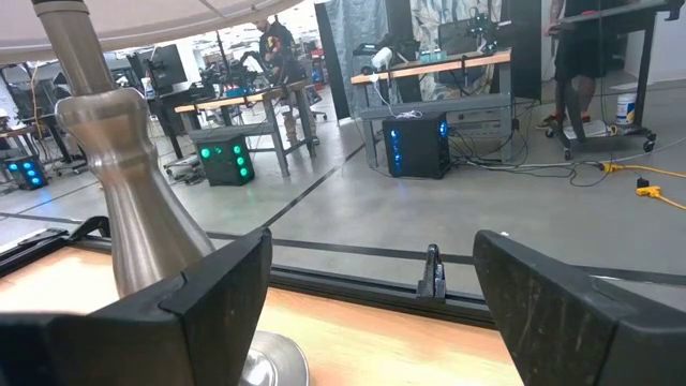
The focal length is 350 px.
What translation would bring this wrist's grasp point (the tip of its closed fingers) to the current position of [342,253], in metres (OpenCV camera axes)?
(-0.012, 0.317, 1.861)

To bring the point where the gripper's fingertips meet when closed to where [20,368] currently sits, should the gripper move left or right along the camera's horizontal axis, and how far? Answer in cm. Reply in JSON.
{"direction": "left", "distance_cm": 4.4}

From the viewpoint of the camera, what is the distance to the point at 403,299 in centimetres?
33.8

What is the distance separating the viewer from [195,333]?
2.52 inches

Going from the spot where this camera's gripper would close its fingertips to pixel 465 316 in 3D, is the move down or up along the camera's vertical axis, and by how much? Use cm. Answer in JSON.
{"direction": "down", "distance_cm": 9.2}

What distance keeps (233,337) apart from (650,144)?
3203mm

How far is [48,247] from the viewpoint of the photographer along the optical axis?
66.1 centimetres

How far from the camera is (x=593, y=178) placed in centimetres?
224.2

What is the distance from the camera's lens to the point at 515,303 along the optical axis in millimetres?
85

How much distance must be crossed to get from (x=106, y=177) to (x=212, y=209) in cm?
292.9

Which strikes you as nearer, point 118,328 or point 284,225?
point 118,328

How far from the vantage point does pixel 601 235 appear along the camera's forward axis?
1.70 meters

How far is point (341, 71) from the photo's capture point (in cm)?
407.4

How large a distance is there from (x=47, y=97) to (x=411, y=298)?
5226 millimetres

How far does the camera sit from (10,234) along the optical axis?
289.6 centimetres

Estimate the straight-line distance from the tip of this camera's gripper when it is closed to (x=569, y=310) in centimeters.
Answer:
5.4

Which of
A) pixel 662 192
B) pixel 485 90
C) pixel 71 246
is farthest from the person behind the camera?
pixel 485 90

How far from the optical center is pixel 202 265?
7.9 centimetres

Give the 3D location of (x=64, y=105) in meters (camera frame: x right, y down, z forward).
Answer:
(-0.134, -0.043, 0.165)

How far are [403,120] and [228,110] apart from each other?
2072mm

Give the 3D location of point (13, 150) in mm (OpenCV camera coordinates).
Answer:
(-4008, -533, 4178)

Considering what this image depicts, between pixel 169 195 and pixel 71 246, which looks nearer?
pixel 169 195

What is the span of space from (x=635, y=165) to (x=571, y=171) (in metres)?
0.36

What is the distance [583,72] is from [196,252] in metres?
2.84

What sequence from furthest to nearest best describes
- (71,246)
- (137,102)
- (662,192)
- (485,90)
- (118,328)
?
(485,90)
(662,192)
(71,246)
(137,102)
(118,328)

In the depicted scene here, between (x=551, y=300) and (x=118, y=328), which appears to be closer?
(x=118, y=328)

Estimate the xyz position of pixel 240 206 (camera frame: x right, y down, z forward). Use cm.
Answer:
(-85.4, 10.0, 289.7)
